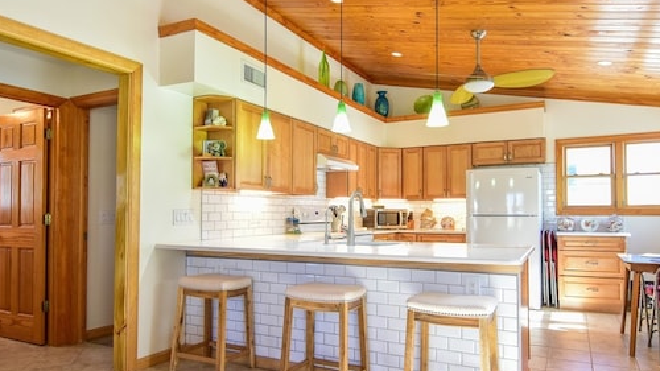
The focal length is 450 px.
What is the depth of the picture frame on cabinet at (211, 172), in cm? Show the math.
Opposite edges: (209, 160), (211, 187)
Physical size ≈ 22.2 cm
Apparent size = √((211 - 209)² + (187 - 160)²) = 27 px
Depth = focal length × physical size / apparent size = 450 × 22.2 / 27 = 370.0 cm
